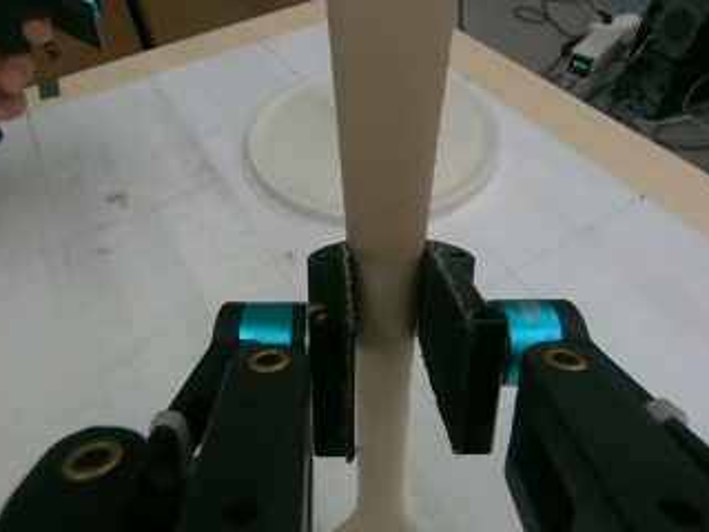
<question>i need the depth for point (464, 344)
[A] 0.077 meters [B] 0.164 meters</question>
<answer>A</answer>
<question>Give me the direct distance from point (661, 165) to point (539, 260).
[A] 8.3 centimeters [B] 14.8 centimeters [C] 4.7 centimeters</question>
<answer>B</answer>
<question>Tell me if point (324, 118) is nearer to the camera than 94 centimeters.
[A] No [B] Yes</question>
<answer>B</answer>
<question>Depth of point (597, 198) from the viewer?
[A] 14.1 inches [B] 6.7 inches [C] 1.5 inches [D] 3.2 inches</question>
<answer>A</answer>
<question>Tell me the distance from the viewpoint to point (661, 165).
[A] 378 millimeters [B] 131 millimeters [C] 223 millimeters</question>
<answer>A</answer>
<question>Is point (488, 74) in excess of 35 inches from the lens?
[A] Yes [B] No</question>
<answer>B</answer>
